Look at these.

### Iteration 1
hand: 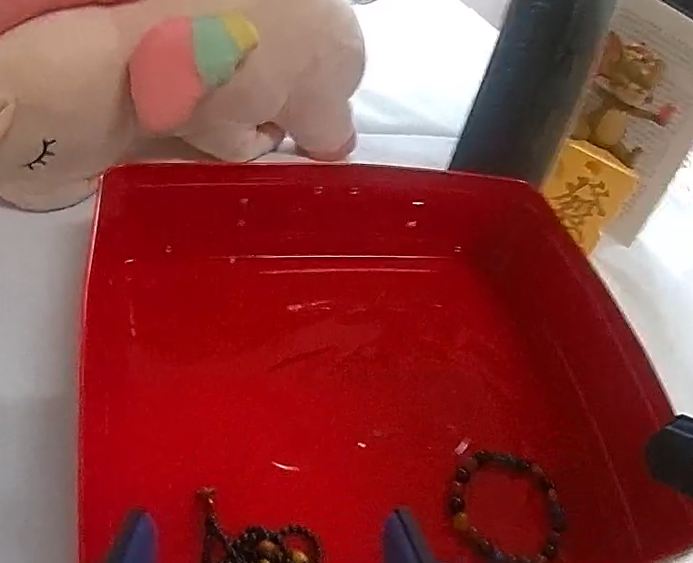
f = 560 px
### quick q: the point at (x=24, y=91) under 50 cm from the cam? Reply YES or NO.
YES

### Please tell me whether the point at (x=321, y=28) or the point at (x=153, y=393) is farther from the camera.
The point at (x=321, y=28)


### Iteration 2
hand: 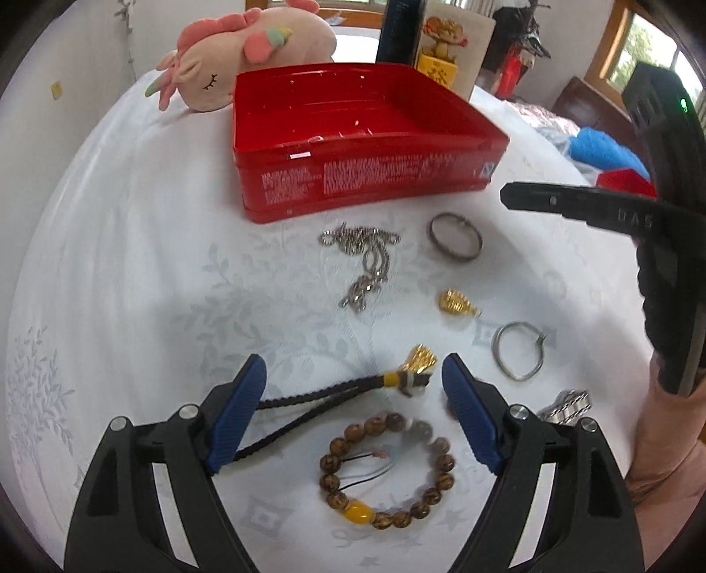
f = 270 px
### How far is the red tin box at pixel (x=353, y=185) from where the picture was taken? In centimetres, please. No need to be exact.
20 cm

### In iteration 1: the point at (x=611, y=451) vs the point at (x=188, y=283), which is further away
The point at (x=188, y=283)

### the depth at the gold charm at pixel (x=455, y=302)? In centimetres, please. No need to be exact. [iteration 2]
18 cm

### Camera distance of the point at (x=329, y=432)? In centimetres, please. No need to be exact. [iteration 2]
14 cm

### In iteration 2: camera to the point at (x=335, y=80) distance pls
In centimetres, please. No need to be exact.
30 cm

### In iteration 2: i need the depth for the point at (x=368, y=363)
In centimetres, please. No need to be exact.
16 cm

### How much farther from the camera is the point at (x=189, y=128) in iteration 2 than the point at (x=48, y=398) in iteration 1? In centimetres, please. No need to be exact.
5 cm

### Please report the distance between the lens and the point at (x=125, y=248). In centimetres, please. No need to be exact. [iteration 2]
18 cm

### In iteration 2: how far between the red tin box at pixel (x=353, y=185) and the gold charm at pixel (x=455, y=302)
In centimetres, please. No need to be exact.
12 cm

